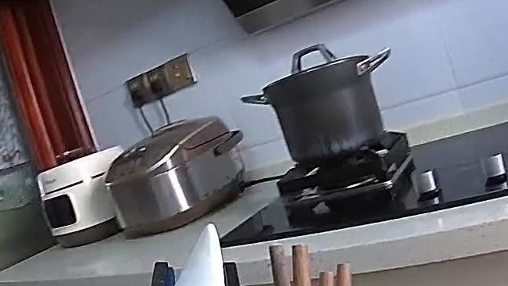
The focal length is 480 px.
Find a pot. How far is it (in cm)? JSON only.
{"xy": [326, 107], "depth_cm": 79.6}
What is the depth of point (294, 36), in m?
1.166
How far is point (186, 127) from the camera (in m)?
1.134
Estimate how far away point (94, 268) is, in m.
0.950
